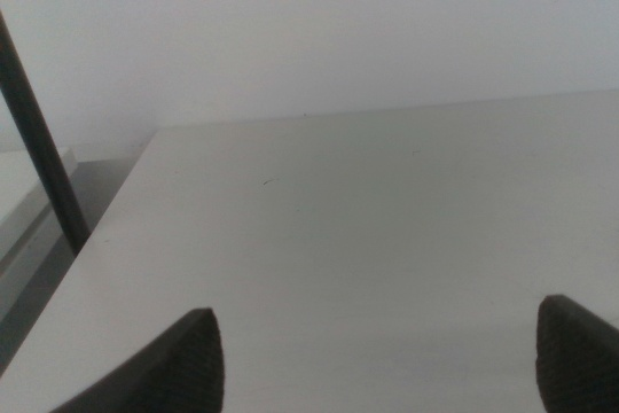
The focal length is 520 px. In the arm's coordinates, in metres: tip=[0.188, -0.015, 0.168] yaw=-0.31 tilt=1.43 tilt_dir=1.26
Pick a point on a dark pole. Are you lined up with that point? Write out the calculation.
Dark pole: at (41, 138)
Going straight down, the gripper lands: below the image
Offset right in the image: about -0.244 m
Offset up in the image: about 0.276 m
Image right, in the arm's axes = (cos(yaw), sin(yaw)) = (cos(-0.31), sin(-0.31)) = (0.952, -0.305)
Image up, in the arm's axes = (-sin(yaw), cos(yaw)) = (0.305, 0.952)
Move = offset right * image right + offset up * image up = -0.244 * (0.952, -0.305) + 0.276 * (0.305, 0.952) = (-0.148, 0.337) m
Target = tip + move = (0.188, -0.015) + (-0.148, 0.337) = (0.040, 0.322) m
Length of the move = sqrt((-0.148)^2 + 0.337^2) = 0.368 m
Lined up (within 0.02 m)? 0.368 >= 0.02, so no
